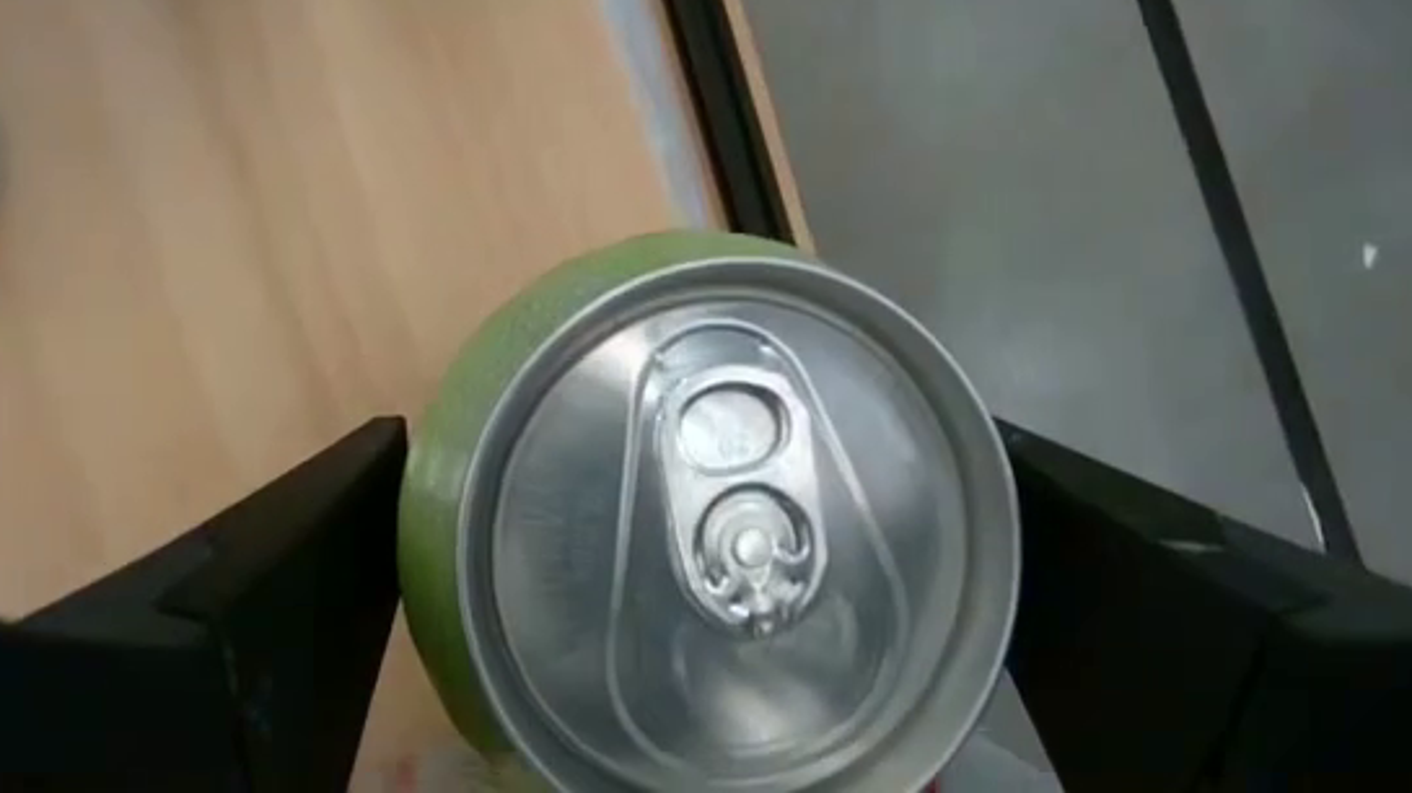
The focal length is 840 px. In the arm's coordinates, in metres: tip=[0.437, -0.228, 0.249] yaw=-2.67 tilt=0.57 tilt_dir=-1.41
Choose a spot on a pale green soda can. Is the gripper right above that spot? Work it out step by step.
Pale green soda can: at (721, 509)
Spot straight below the gripper: (684, 470)
Error right in the picture ≈ -0.005 m, after correcting for the viewing angle (in raw pixels, the point is right of the landing spot)
Error up in the picture ≈ -0.004 m
Picture right, in the arm's axes = (cos(yaw), sin(yaw)) = (cos(-2.67), sin(-2.67)) = (-0.891, -0.454)
Picture up, in the arm's axes = (-sin(yaw), cos(yaw)) = (0.454, -0.891)
Move = error right * picture right + error up * picture up = -0.005 * (-0.891, -0.454) + (-0.004) * (0.454, -0.891) = (0.003, 0.006) m
Goal = tip + move = (0.437, -0.228) + (0.003, 0.006) = (0.440, -0.222) m
Distance to move = sqrt(0.003^2 + 0.006^2) = 0.007 m
Lined up (within 0.02 m)? 0.007 < 0.02, so yes
